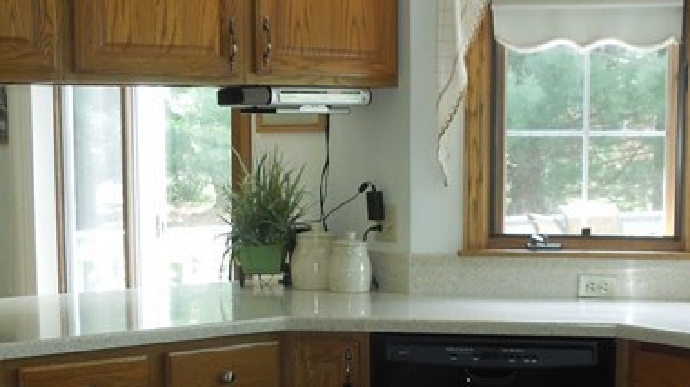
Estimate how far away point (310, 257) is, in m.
4.040
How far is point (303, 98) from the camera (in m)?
3.965
